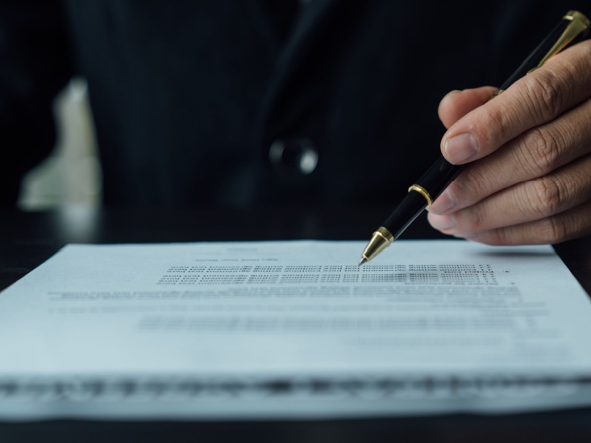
* **Distance (the pen at (451,171), the spot at (568,166)):** 0.053 m
* **the pen at (451,171) camera depth:** 0.380 m
* **distance from the spot at (575,76) to the spot at (539,178):** 0.044 m
* **depth reading for the spot at (573,166):** 0.400 m
* **camera-to-spot at (575,76) distance:** 0.392 m
* **depth reading for the spot at (568,166):** 0.400 m
* **sensor-to-spot at (539,178) distance:** 0.395 m
